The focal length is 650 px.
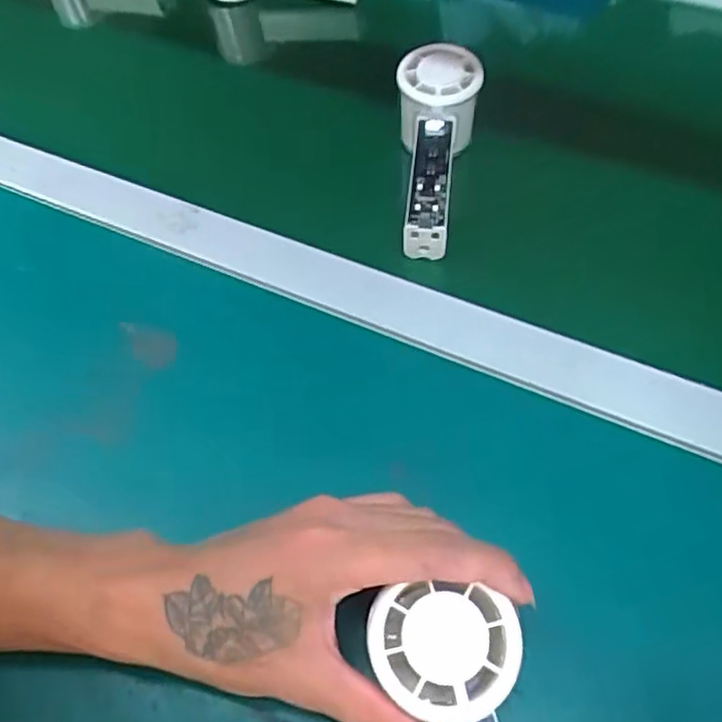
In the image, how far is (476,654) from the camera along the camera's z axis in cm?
24.0

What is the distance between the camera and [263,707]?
0.284 meters

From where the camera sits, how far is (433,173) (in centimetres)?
42.2

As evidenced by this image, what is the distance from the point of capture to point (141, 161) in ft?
2.821

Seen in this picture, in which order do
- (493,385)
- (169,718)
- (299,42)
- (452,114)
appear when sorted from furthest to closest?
1. (299,42)
2. (452,114)
3. (493,385)
4. (169,718)

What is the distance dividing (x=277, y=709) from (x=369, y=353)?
19.5 cm

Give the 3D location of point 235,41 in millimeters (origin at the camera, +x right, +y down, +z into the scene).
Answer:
(-127, -323, 654)

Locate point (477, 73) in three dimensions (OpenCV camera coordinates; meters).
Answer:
(0.079, -0.195, 0.440)

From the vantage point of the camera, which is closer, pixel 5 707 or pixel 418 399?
pixel 5 707

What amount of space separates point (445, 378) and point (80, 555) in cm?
21.3

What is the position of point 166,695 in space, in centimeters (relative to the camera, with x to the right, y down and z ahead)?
(-8.7, 15.0, 29.0)

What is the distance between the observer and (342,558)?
0.235 metres

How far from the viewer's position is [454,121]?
0.438m

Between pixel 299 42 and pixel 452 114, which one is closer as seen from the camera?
pixel 452 114

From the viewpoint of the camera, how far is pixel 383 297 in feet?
1.314

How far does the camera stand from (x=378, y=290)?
1.321ft

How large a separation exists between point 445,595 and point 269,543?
2.80 inches

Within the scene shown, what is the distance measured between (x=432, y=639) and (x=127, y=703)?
148 millimetres

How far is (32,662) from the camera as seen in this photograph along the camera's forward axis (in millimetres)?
299

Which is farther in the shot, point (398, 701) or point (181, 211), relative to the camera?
point (181, 211)

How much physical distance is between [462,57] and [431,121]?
53 millimetres

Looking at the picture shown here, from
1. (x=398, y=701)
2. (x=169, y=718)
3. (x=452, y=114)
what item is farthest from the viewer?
(x=452, y=114)

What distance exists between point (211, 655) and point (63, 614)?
6.4 cm
